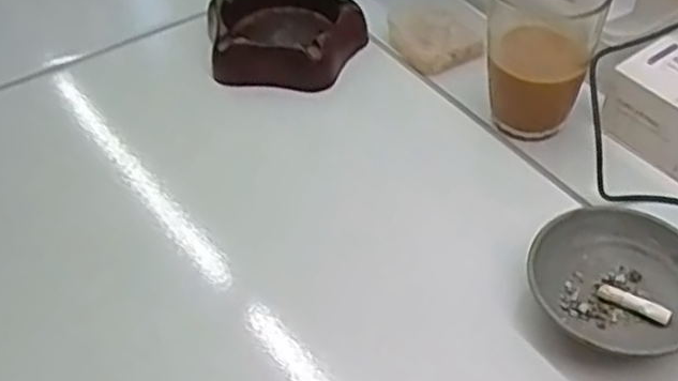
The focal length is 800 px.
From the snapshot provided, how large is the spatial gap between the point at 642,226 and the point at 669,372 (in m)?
0.08

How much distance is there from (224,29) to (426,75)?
132 mm

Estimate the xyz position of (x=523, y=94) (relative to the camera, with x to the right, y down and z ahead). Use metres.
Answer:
(0.108, -0.056, 0.465)

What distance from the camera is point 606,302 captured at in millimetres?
381

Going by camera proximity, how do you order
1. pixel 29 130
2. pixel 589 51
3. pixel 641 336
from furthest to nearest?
1. pixel 29 130
2. pixel 589 51
3. pixel 641 336

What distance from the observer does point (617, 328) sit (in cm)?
37.3

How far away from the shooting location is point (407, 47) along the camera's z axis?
0.53 metres

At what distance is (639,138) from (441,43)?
14.2 cm

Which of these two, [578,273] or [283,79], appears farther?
[283,79]

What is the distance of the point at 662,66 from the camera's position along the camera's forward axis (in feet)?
1.48

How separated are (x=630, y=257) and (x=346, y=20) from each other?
9.41 inches

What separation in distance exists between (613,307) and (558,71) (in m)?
0.14

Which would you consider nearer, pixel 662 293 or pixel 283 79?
pixel 662 293

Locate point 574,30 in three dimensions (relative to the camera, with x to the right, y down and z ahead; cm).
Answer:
(12.7, -8.6, 42.8)

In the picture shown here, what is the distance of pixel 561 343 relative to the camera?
14.56 inches

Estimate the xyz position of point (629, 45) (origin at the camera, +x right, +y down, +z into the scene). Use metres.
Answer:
(0.171, -0.086, 0.466)

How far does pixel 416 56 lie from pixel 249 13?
12.0 cm

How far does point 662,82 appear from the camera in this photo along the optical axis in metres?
0.44

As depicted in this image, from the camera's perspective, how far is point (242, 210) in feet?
3.74

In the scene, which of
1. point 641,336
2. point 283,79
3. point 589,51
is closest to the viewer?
point 641,336

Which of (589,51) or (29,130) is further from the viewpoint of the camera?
(29,130)

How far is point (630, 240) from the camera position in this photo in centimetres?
40.1

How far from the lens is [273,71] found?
1.675 feet
